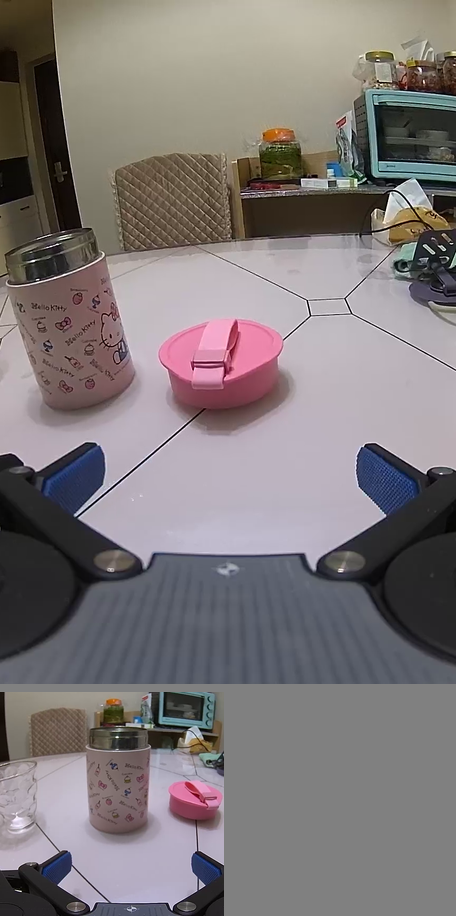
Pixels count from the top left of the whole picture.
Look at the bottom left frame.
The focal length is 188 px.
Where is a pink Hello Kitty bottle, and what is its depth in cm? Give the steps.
Position in the image: (118, 792)
Opposite edges: (86, 779), (149, 779)
Apparent size = 149 - 86 = 63 px
Actual size: about 7.7 cm
Distance = focal length * actual size / apparent size = 188 * 7.7 / 63 = 23.0 cm
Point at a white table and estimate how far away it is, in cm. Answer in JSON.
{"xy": [125, 849], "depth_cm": 21.8}
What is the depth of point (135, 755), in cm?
20.2
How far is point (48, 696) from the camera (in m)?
1.118
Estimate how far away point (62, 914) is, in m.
0.061
